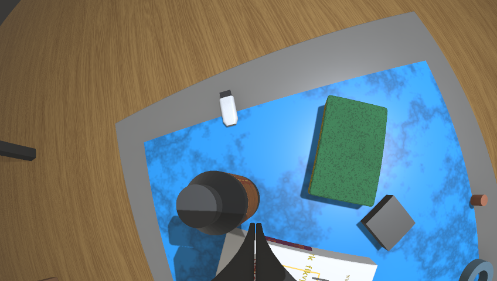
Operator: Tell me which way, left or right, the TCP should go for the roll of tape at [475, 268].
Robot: Right.
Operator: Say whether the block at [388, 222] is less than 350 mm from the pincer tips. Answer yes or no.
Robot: Yes.
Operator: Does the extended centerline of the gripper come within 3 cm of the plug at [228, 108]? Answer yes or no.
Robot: No.
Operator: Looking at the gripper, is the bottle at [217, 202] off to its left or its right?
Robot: Left.
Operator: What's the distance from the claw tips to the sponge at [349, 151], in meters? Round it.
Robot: Around 0.14 m.
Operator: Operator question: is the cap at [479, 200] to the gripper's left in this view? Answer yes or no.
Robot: No.
